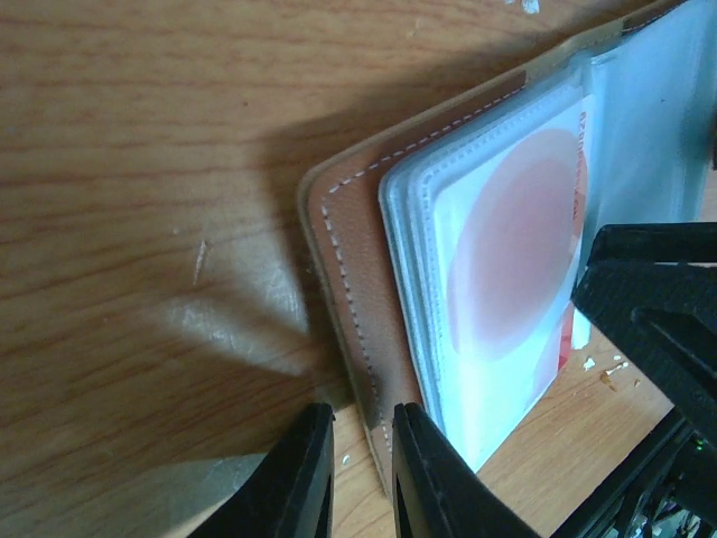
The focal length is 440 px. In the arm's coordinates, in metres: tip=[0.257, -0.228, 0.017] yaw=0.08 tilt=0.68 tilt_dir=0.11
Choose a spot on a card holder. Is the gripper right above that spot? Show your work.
Card holder: at (635, 66)
Where the gripper would land: (341, 412)
Gap right in the image ≈ 0.086 m
Gap up in the image ≈ 0.072 m
Image right, in the arm's axes = (cos(yaw), sin(yaw)) = (cos(0.08), sin(0.08)) = (0.997, 0.080)
Image up, in the arm's axes = (-sin(yaw), cos(yaw)) = (-0.080, 0.997)
Move = gap right × image right + gap up × image up = 0.086 × (0.997, 0.080) + 0.072 × (-0.080, 0.997) = (0.080, 0.079) m
Goal = tip + move = (0.257, -0.228) + (0.080, 0.079) = (0.337, -0.149) m
Distance to move = √(0.080² + 0.079²) = 0.112 m
Lined up (within 0.02 m)? 0.112 ≥ 0.02, so no
